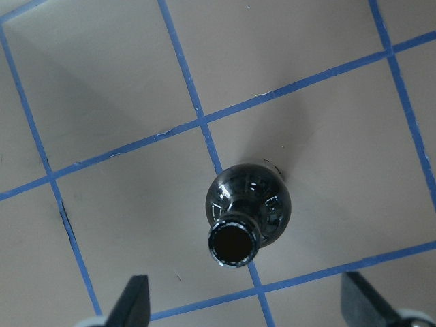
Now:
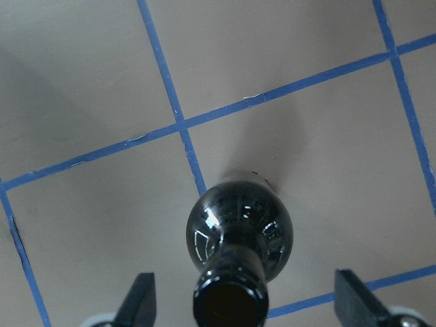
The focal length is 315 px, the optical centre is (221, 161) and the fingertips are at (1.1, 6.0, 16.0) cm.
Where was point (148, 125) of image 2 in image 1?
[174, 120]
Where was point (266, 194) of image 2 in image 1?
[270, 175]
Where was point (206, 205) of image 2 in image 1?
[221, 183]
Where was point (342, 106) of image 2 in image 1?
[344, 100]
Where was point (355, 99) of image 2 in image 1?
[356, 93]
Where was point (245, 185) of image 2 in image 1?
[253, 167]
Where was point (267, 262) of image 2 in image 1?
[267, 225]
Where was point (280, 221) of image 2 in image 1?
[280, 196]
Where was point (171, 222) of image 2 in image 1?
[194, 203]
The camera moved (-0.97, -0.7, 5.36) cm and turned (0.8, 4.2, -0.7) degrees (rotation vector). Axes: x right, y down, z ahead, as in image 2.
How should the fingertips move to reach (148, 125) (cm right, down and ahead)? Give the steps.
Same point in image 1: (174, 120)
Lens distortion: small
Without the rotation = (174, 120) rotated by (-0.8, -4.2, 0.7) degrees = (151, 123)
Parallax in x = 151 - 148 = 3 px, too small to triangulate
Estimated depth: about 36.4 cm
Right of the camera = (x - centre x) * depth / focal length = (148 - 221) * 36.4 / 315 = -8.4 cm
Down from the camera = (y - centre y) * depth / focal length = (125 - 161) * 36.4 / 315 = -4.2 cm
Offset = (right, down, depth) - fingertips = (-8.4, -4.2, 36.4) - (1.1, 6.0, 16.0) = (-9.5, -10.2, 20.4) cm
Would closing now pinch that exact spot? no
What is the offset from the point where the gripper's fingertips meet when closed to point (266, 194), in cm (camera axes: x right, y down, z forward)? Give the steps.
Same point in image 1: (270, 175)
Lens distortion: small
Without the rotation = (270, 175) rotated by (-0.8, -4.2, 0.7) degrees = (246, 180)
Parallax in x = 246 - 266 = -20 px
Pixels from centre = 246 - 221 = 25 px
Depth = (focal length * move right - pixels from centre * move ahead) / parallax = (315 * (-0.97) - 25 * 5.36) / (-20) = (-305.55 - 134) / (-20) = -439.55 / (-20) = 22.0 cm
Right of the camera = (x - centre x) * depth / focal length = (266 - 221) * 22.0 / 315 = 3.1 cm
Down from the camera = (y - centre y) * depth / focal length = (194 - 161) * 22.0 / 315 = 2.3 cm
Offset = (right, down, depth) - fingertips = (3.1, 2.3, 22.0) - (1.1, 6.0, 16.0) = (2.0, -3.7, 6.0) cm
Would closing now pinch that exact spot? no
